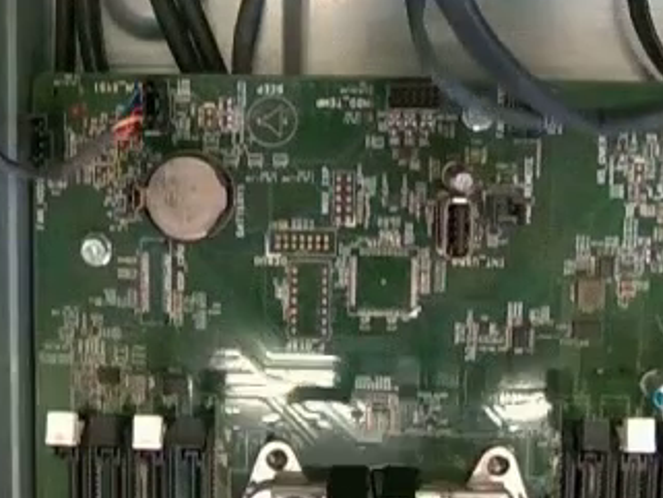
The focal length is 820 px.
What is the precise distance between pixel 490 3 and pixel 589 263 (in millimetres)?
71

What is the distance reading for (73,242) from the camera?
20.6 cm

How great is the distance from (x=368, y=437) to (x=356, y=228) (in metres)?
0.053

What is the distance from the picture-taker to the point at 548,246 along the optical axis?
20.4 centimetres

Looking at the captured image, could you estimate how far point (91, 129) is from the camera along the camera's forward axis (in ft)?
0.664

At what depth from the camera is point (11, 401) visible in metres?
0.204

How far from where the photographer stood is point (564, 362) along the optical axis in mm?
208

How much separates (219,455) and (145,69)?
0.336 feet

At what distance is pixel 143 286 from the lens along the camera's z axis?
8.16 inches

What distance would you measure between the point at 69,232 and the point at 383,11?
98 millimetres

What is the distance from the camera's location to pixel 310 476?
8.25 inches

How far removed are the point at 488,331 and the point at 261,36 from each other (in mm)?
96

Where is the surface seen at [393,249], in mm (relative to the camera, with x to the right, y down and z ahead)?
(15, 0, 205)

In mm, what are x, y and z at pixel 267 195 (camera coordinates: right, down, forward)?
(-16, -13, 203)

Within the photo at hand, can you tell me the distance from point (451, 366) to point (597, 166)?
2.42 inches

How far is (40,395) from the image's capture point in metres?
0.212

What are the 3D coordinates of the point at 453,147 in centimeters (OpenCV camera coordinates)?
(3.0, -2.5, 20.1)

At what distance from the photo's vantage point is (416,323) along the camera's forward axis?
0.680ft
